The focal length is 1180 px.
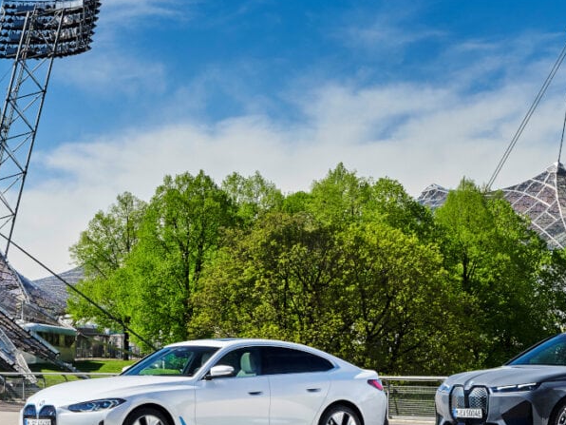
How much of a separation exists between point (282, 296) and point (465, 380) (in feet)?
103

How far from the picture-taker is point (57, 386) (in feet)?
48.6

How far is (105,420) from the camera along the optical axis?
13.8m

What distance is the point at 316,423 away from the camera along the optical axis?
606 inches

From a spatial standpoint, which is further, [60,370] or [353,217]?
[60,370]

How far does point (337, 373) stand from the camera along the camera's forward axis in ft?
51.7

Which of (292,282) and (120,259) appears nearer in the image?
(292,282)

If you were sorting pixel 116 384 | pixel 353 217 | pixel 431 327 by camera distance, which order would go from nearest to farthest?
pixel 116 384
pixel 431 327
pixel 353 217

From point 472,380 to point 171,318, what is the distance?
43561mm

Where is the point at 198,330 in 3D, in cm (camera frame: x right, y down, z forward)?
(-336, 472, 4742)

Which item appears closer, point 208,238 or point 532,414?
point 532,414

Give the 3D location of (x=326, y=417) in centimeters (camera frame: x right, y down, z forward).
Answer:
(57, 270, 1549)

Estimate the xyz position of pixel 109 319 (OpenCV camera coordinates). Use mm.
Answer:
(-9041, 5608, 62108)

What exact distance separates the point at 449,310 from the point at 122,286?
21.1 m

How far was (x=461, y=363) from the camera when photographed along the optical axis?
46.7 m

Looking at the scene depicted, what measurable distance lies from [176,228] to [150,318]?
4.90m

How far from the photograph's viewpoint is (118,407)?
13841 millimetres

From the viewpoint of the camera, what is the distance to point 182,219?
2369 inches

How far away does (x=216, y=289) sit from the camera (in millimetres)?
47437

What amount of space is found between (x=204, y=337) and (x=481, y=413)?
3253cm

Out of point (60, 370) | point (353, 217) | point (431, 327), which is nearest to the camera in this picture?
point (431, 327)

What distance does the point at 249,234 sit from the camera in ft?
164

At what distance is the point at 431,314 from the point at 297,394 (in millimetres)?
32231
